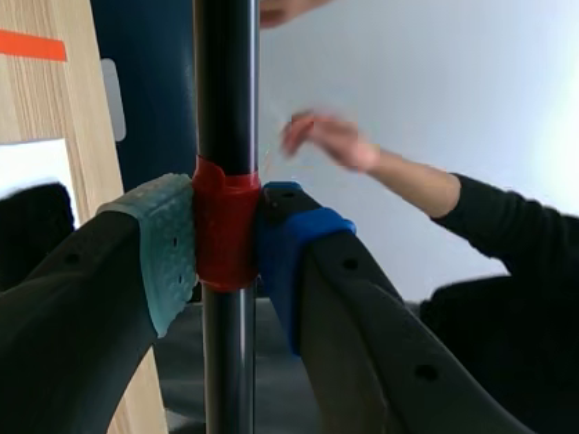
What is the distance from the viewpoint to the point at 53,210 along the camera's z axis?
0.339 meters

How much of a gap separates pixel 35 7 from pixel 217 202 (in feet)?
1.434

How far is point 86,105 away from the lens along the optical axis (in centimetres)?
52.9

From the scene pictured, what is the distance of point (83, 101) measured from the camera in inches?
20.62

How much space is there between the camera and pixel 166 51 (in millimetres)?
636

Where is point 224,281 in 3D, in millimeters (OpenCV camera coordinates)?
(-15, 15, 125)

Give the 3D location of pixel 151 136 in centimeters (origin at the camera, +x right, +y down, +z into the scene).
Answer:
(-16.9, -9.9, 65.2)

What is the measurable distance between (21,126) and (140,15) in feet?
0.830

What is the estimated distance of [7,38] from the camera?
422 mm

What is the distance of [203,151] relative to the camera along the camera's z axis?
0.116m

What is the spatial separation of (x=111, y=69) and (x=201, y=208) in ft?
1.879

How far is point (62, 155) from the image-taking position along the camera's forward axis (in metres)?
0.359

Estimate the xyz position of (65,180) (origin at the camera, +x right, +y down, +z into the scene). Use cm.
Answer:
(-15.1, -2.5, 36.0)

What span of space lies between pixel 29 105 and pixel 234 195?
396 millimetres

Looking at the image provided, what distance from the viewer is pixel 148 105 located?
0.644m

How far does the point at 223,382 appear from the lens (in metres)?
0.137

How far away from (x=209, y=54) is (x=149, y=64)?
56.9 centimetres
